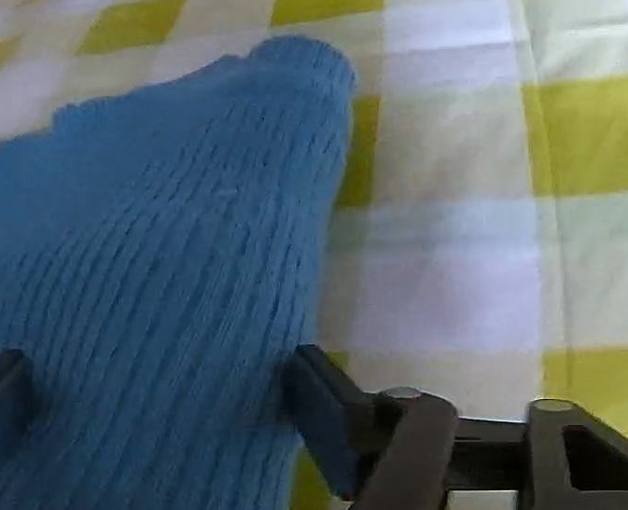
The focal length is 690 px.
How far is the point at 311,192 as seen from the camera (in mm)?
187

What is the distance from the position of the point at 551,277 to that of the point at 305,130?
0.283ft

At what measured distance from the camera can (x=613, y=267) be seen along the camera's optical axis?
0.199m

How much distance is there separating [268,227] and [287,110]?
1.78 inches

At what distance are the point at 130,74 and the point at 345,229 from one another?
156mm

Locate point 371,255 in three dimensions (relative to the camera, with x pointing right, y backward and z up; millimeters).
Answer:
(19, -224, 0)

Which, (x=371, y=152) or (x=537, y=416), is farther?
(x=371, y=152)

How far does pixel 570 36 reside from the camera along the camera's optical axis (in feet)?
0.863

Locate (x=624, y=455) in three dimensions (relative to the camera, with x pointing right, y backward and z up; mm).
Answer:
(41, -81, -26)

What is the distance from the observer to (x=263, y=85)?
20.7 centimetres

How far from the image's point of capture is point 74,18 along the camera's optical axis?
0.386 m

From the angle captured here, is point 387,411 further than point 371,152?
No

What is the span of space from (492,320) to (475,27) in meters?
0.141

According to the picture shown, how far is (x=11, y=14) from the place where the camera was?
43.1cm

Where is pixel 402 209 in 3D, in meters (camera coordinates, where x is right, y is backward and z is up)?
(0.030, -0.234, 0.015)

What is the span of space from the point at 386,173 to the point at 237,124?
6.9 centimetres

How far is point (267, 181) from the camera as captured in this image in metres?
0.182

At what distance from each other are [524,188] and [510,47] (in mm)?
76

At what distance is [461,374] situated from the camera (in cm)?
19.2

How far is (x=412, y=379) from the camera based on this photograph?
0.637ft
